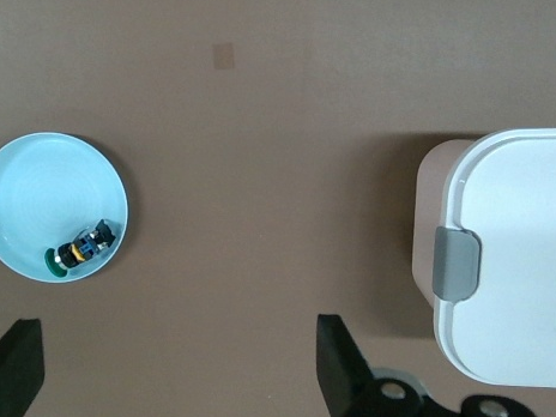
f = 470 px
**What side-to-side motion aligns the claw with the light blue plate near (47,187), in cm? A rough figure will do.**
Left 19 centimetres

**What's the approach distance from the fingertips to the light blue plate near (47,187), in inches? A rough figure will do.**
Approximately 16 inches

